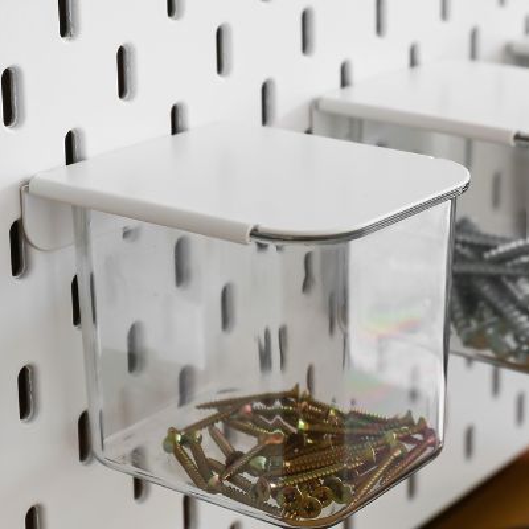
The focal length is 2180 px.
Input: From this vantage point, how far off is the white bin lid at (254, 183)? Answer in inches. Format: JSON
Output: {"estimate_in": 28.6}
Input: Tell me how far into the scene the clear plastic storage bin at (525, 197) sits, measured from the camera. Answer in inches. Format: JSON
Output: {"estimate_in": 33.7}
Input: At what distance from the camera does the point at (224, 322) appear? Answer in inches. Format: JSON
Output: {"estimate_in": 28.7}
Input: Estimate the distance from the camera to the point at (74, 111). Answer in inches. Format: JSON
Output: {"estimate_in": 29.0}
